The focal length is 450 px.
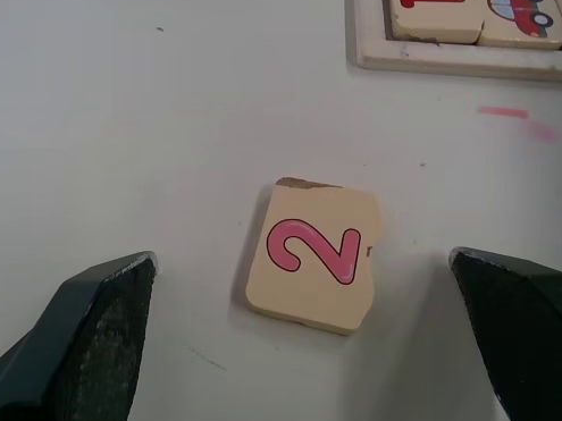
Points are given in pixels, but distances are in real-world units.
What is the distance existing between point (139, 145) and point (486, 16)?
0.116 metres

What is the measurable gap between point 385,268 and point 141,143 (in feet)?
0.233

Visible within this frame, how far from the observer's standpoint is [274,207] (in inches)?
4.29

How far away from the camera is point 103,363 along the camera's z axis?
69 millimetres

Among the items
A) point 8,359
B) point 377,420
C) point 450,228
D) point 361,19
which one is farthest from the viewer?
point 361,19

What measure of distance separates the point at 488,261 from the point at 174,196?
72 mm

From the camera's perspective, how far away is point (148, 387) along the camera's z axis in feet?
0.292

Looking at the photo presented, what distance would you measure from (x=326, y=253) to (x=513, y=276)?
39 mm

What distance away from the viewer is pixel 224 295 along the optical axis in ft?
0.327

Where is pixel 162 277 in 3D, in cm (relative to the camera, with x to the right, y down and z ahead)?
(-2.7, 1.5, 10.1)

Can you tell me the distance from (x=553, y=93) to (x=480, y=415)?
9.8 cm

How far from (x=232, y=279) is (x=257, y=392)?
2.5 centimetres

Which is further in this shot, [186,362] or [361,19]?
[361,19]

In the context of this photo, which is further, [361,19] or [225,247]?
[361,19]

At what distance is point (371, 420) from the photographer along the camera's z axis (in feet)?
0.291

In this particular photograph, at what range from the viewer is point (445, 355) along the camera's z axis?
96 mm

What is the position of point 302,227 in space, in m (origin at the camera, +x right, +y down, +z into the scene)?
(0.005, 0.004, 0.106)

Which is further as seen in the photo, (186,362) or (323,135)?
(323,135)

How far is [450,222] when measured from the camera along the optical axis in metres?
0.112

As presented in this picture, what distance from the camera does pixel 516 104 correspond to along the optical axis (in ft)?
0.436

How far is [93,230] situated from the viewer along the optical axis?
0.347ft

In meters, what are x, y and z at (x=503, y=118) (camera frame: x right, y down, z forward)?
(0.064, -0.026, 0.130)

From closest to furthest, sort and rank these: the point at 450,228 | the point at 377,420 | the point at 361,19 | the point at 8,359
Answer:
the point at 8,359, the point at 377,420, the point at 450,228, the point at 361,19
